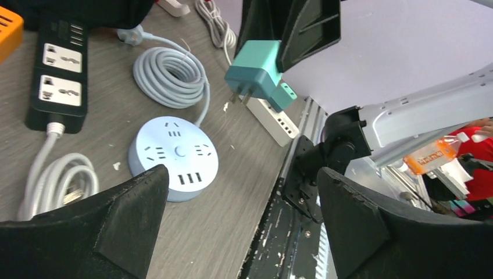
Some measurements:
Suppose the arm on whichever side of the frame is closer handles the round white socket hub. Is that the left-side arm? Yes.
If this image were mirrored top-to-bottom, would the teal plug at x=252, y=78 then be to the left or right of the round white socket hub? Right.
If y counts upward from the bottom of the image, does min(y of the teal plug, y of the round white socket hub) equal the y of the teal plug? No.
